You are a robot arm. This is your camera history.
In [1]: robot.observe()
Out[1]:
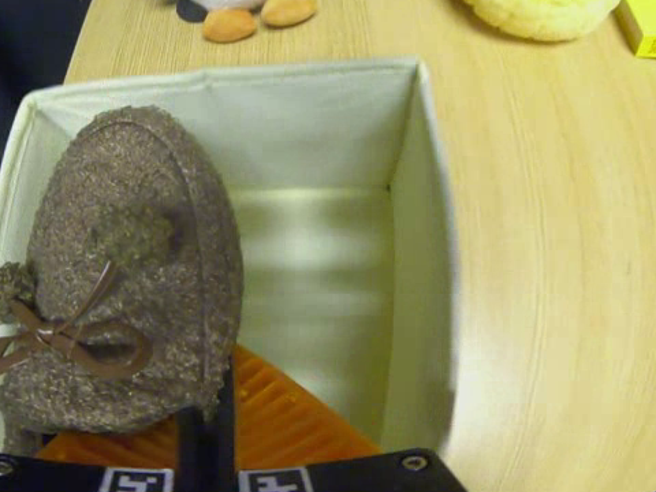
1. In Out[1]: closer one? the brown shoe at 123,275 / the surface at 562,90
The brown shoe at 123,275.
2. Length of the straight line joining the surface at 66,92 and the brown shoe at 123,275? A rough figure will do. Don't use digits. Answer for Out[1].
Twelve centimetres.
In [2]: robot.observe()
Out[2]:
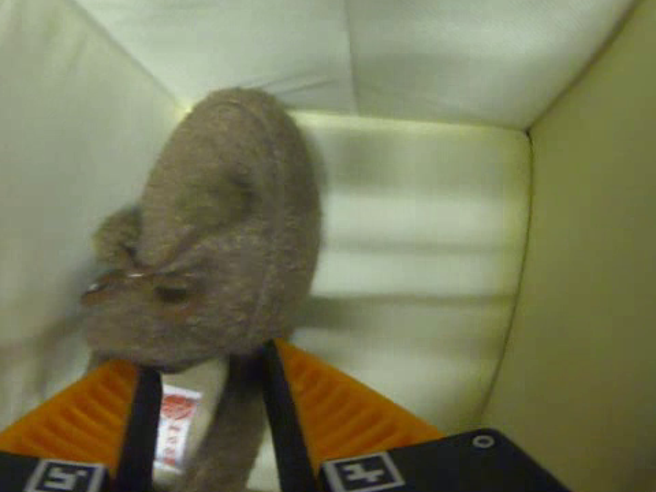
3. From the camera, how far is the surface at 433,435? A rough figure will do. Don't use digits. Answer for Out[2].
Ten centimetres.
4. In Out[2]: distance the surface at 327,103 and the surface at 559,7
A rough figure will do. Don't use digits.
Twelve centimetres.
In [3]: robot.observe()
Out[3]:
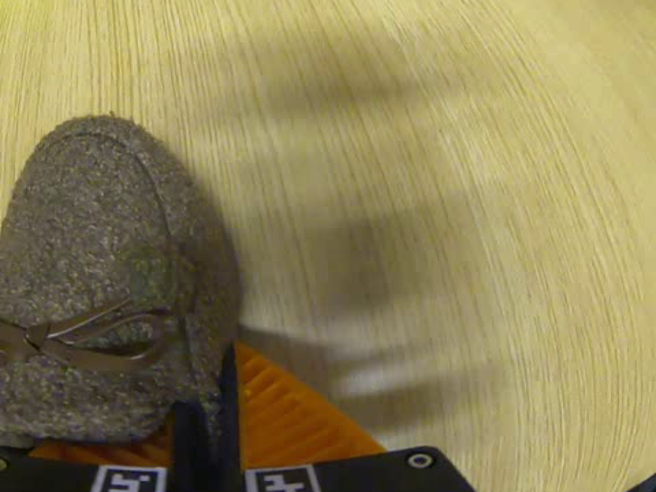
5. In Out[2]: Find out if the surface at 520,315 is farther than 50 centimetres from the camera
No.
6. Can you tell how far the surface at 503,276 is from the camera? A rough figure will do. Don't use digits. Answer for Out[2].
Twenty-one centimetres.
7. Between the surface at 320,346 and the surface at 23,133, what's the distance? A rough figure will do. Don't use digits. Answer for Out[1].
Twenty-three centimetres.
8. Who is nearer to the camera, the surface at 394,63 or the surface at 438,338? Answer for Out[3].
The surface at 438,338.
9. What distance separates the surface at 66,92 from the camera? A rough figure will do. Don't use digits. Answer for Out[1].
Seventeen centimetres.
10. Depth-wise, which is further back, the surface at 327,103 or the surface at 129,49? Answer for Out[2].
The surface at 327,103.
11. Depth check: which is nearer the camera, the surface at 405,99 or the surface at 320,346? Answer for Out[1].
The surface at 405,99.
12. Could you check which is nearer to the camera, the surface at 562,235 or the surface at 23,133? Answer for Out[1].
The surface at 23,133.
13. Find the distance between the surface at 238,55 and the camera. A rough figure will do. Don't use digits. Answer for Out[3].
Twenty-one centimetres.
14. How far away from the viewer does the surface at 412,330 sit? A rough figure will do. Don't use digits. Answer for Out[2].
Twenty-two centimetres.
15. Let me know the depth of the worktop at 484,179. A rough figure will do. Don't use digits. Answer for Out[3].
Nineteen centimetres.
